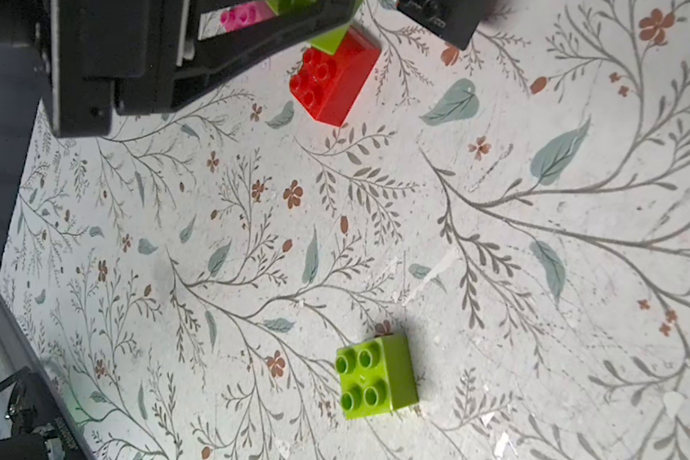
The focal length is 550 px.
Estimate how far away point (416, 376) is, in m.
0.270
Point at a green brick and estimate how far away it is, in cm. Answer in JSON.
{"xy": [372, 364], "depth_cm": 25.9}
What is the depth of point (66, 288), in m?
0.525
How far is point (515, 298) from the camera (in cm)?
24.2
